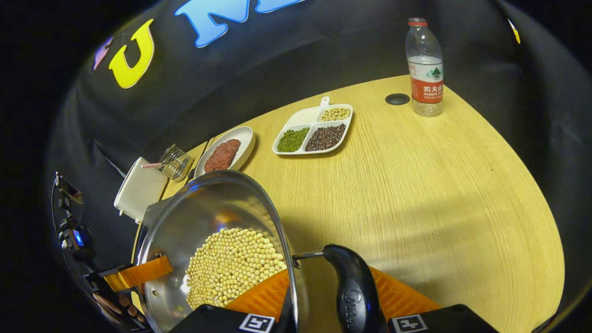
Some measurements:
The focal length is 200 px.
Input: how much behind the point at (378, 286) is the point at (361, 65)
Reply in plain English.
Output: It's 36.1 cm deeper.
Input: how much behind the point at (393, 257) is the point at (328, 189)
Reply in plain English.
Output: It's 11.3 cm deeper.
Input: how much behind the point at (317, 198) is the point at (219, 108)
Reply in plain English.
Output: It's 31.9 cm deeper.
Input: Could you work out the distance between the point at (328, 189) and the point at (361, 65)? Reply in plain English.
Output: Straight line: 41.2 cm.
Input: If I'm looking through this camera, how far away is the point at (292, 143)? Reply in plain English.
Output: Approximately 39.1 cm.
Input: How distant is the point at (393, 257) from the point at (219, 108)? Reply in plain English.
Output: They're about 65.8 cm apart.
